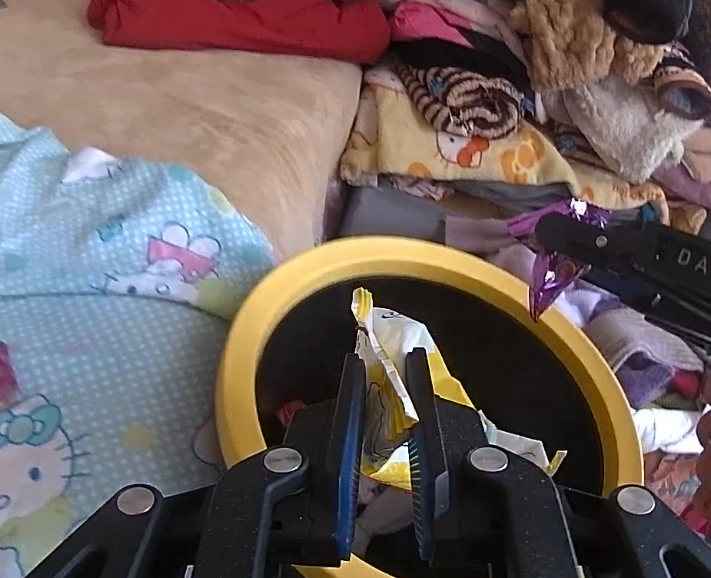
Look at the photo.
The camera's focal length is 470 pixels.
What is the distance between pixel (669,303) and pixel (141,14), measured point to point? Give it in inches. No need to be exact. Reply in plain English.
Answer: Looks like 30 inches.
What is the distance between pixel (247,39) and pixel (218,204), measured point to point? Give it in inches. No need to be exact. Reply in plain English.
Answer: Looks like 19 inches.
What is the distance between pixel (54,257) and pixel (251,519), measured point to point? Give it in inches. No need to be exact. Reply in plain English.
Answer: Looks like 11 inches.
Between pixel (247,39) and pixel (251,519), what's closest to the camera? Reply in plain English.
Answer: Pixel (251,519).
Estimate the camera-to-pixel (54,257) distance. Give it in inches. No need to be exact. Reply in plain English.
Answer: It's 11 inches away.
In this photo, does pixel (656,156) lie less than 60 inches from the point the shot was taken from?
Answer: Yes
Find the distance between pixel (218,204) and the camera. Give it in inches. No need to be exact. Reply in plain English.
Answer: Around 13 inches.
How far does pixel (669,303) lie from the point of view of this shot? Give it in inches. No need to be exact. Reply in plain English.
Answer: I'd estimate 6 inches.
